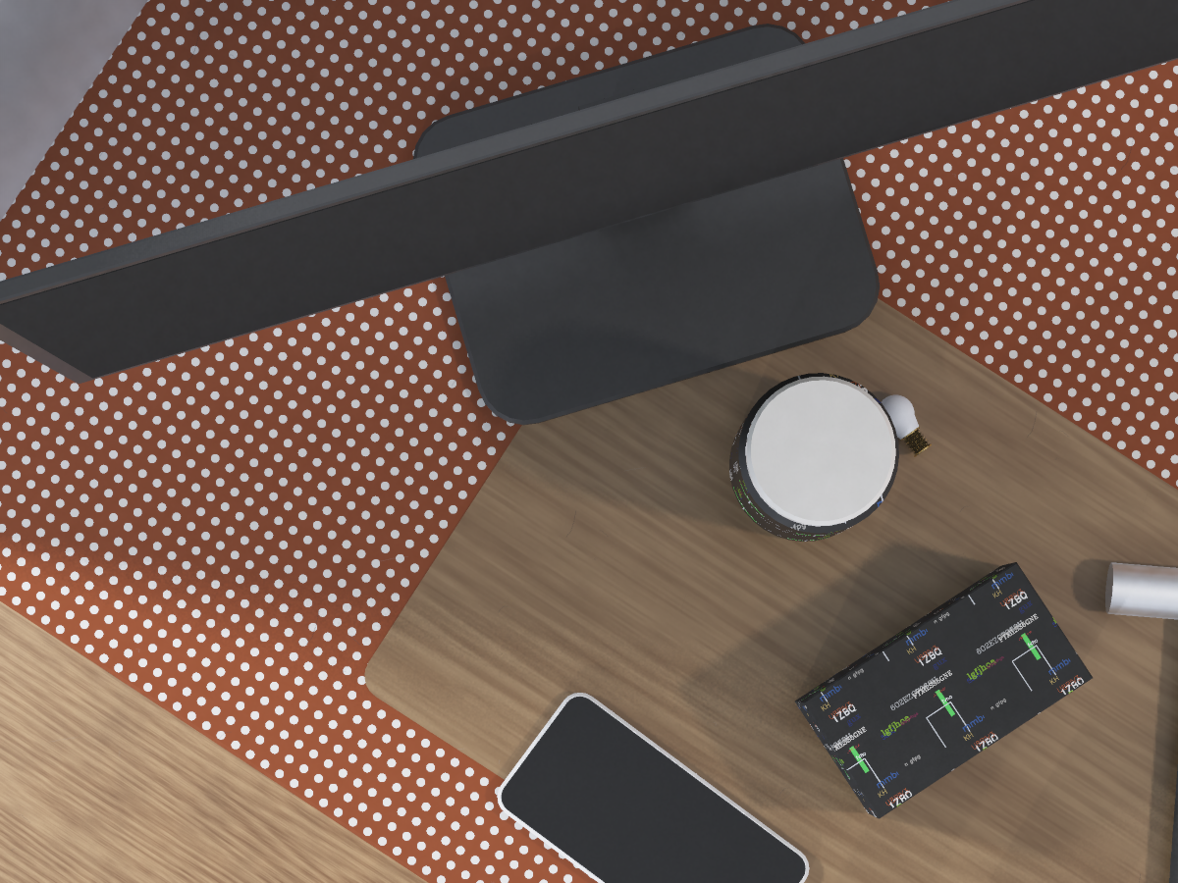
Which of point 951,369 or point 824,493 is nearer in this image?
point 824,493

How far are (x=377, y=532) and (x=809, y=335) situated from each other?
25.1cm

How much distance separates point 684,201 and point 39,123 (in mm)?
337

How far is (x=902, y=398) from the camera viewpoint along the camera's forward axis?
1973 mm

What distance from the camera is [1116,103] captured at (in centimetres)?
199.9

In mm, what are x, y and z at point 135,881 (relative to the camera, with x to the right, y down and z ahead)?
(-328, 319, 2720)

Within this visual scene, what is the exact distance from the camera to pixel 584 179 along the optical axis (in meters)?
1.70

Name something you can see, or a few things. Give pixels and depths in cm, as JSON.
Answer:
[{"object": "bulb", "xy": [905, 423], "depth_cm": 197.1}, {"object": "jar", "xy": [814, 457], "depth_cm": 183.9}]

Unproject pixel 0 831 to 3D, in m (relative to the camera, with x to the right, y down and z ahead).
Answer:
(-0.426, 0.283, 2.722)

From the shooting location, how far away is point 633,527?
6.511 ft

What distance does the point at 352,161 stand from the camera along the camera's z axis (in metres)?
2.00

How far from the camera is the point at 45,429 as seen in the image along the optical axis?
6.523 feet

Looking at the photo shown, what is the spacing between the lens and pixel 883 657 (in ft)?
6.25

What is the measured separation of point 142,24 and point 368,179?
1.630 feet

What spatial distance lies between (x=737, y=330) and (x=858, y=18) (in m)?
0.18

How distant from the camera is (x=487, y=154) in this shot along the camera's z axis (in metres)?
1.54

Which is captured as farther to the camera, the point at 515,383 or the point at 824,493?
the point at 515,383
